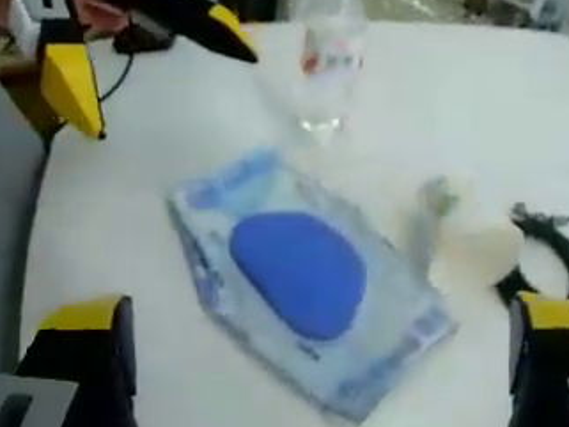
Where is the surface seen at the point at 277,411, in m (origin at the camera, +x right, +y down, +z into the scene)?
(-0.007, 0.119, 0.202)

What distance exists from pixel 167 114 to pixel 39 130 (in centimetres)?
14.7

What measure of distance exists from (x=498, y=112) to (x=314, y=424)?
44.4 centimetres

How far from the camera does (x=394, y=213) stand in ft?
1.023

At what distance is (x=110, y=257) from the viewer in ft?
0.864

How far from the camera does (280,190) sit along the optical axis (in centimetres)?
30.8

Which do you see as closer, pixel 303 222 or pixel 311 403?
pixel 311 403

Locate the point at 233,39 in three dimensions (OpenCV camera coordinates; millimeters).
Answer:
(-36, -115, 232)

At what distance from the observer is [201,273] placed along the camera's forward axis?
0.841ft

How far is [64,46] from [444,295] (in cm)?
27.8

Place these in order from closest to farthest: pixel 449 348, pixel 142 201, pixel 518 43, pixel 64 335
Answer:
pixel 64 335 < pixel 449 348 < pixel 142 201 < pixel 518 43

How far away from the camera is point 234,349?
8.95 inches

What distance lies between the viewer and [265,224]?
0.933ft

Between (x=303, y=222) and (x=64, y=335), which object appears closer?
(x=64, y=335)

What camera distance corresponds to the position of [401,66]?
50.5cm

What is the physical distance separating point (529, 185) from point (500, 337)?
0.194m

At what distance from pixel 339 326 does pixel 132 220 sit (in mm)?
178

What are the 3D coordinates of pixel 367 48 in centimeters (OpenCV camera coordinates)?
(13.0, -25.6, 53.8)

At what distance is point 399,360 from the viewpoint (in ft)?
0.683

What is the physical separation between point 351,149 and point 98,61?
385 millimetres

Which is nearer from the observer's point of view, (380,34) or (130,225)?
(130,225)

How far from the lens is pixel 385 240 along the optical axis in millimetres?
275

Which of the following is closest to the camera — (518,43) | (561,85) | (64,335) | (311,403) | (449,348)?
(64,335)
